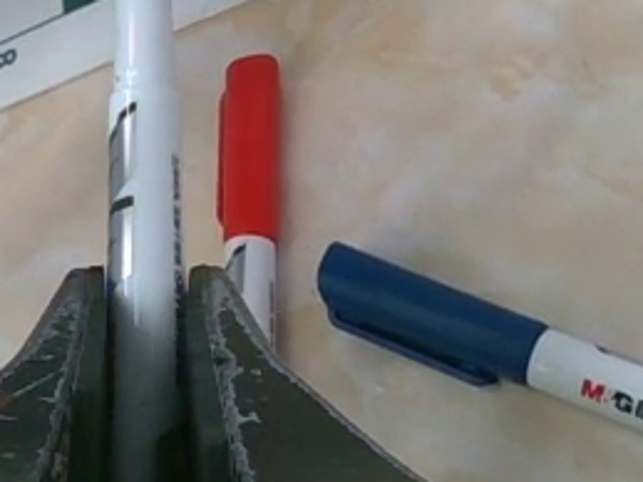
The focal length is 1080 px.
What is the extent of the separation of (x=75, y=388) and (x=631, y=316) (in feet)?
0.384

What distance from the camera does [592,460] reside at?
0.180 meters

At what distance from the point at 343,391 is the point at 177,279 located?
0.077 meters

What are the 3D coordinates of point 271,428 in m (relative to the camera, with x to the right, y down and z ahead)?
(-0.004, 0.015, 0.090)

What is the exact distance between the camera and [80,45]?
25.7 cm

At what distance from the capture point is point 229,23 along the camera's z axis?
243 millimetres

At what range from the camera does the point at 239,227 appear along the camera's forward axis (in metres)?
0.209

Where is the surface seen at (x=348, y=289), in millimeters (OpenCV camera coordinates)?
(4, 8, 194)

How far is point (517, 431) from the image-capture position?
0.185 m

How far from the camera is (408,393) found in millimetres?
194

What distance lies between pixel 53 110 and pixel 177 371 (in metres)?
0.152

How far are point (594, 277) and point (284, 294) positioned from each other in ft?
0.187

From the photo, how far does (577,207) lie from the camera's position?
0.197m

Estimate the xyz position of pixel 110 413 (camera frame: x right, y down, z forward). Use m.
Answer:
(-0.018, 0.015, 0.091)

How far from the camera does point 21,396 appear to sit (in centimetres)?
9.3

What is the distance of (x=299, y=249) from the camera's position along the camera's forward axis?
213mm

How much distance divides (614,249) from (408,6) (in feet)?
0.228

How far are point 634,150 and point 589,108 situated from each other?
1.2cm
